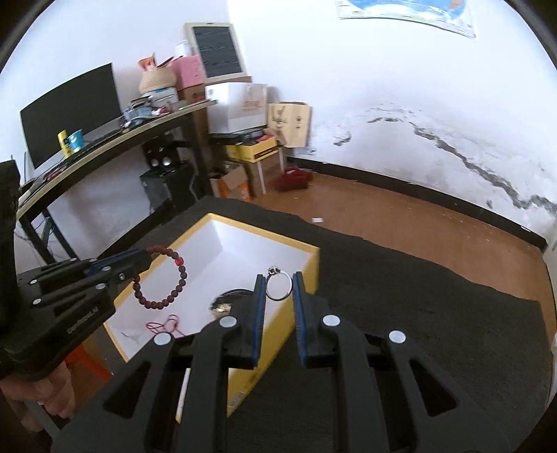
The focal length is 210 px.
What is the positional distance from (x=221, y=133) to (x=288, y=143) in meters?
0.503

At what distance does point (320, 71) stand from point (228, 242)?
4.533 ft

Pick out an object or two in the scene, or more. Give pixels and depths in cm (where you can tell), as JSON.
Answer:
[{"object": "yellow box", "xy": [310, 264], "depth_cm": 30.3}, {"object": "red bead bracelet", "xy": [163, 275]}, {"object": "stacked cartons", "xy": [292, 122], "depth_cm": 139.7}, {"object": "silver ring", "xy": [278, 286]}]

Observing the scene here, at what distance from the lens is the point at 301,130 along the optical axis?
1441 mm

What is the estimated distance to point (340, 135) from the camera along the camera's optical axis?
1.408 metres

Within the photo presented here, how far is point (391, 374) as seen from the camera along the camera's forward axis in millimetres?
50

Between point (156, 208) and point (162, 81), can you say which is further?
point (156, 208)

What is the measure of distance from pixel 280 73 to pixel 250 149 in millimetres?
727

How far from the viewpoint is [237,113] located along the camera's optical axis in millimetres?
1203

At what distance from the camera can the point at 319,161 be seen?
5.371 feet

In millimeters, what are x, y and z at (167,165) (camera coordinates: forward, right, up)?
(1010, -611, 344)

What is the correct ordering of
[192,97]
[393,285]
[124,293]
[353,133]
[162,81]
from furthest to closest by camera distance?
[353,133] > [192,97] > [162,81] > [393,285] > [124,293]

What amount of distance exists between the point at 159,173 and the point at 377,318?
1203 millimetres

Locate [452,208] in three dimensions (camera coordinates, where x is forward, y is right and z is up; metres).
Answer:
(1.147, 1.229, 0.146)

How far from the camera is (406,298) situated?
334mm

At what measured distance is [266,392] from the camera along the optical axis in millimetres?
245

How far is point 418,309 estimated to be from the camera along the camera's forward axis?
311 millimetres

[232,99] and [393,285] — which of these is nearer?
[393,285]
